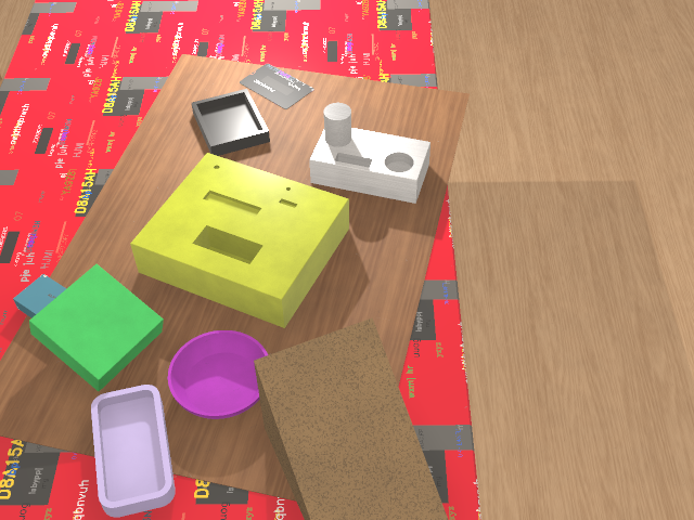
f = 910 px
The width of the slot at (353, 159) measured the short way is 1.5 cm.
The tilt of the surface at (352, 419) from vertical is 58 deg.
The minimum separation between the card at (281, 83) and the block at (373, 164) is 8.8 cm.
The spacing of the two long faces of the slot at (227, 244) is 2.8 cm.
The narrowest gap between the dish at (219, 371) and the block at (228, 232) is 3.6 cm.
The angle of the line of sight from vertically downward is 41 deg.
